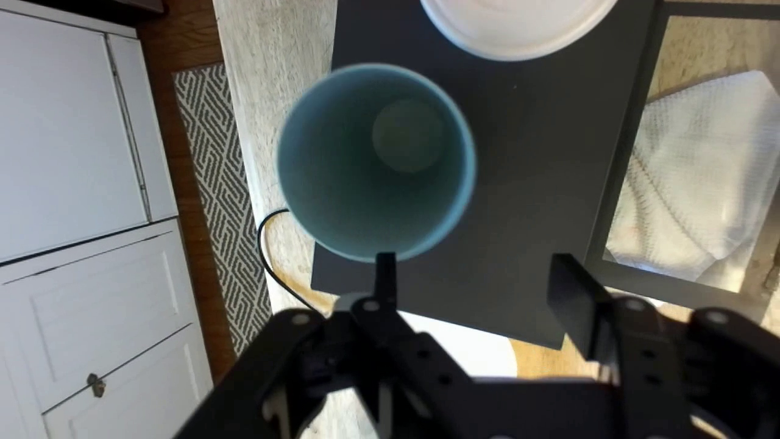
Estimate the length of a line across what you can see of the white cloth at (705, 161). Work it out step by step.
Real size ≈ 20.2 cm
Edge pixels: (673, 275), (730, 76)
Size in the image = √((730 - 673)² + (275 - 76)²) = 207 px
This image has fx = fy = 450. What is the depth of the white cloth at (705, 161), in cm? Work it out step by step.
Depth = focal length × real size / size in the image = 450 × 20.2 / 207 = 43.9 cm
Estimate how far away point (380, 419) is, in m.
0.108
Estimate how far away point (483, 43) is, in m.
0.185
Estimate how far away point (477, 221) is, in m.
0.323
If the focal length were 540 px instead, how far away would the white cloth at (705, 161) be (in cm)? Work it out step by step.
Depth = focal length × real size / size in the image = 540 × 20.2 / 207 = 52.7 cm
